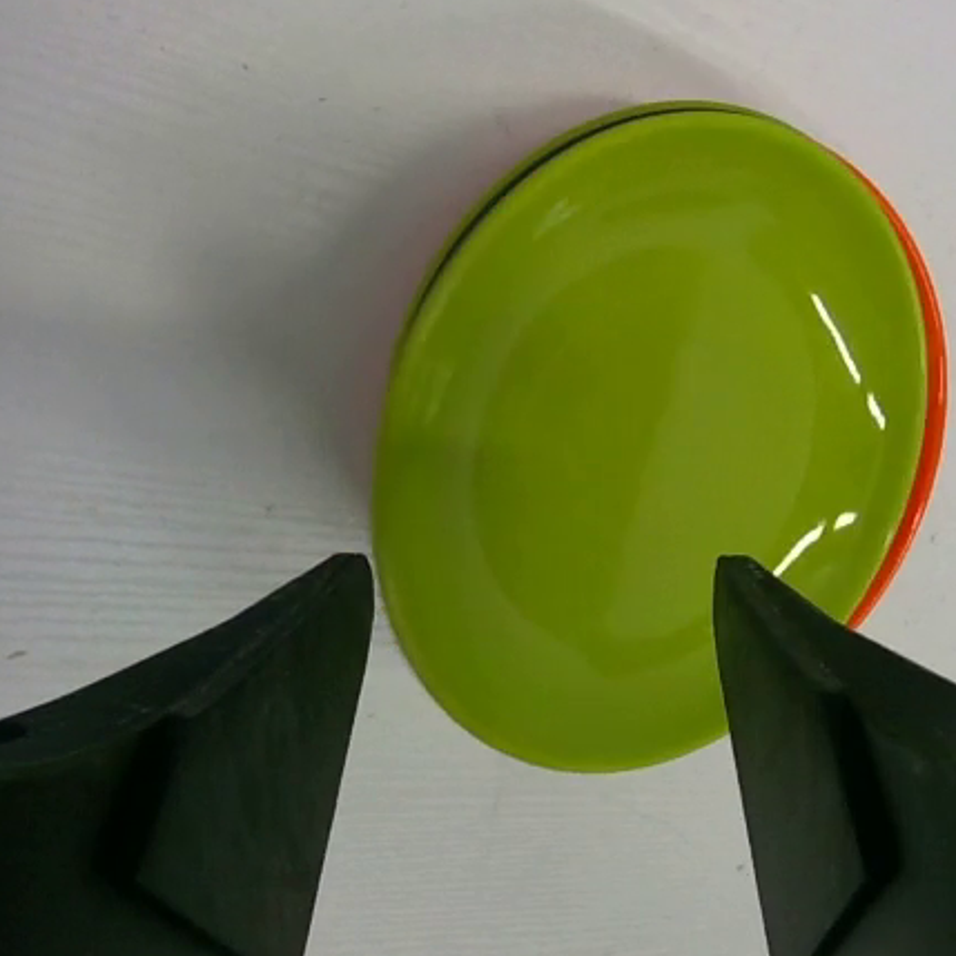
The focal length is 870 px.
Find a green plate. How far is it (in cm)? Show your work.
Pixel: (660, 364)
Edge pixels: (572, 766), (728, 112)
Span in the image = sqrt((728 - 572)^2 + (766 - 112)^2) = 672 px
True span: about 16.2 cm
Distance from the camera = focal length * true span / span in the image = 870 * 16.2 / 672 = 21.0 cm
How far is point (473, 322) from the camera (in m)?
0.195
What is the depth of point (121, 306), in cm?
19.1
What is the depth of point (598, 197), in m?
0.194
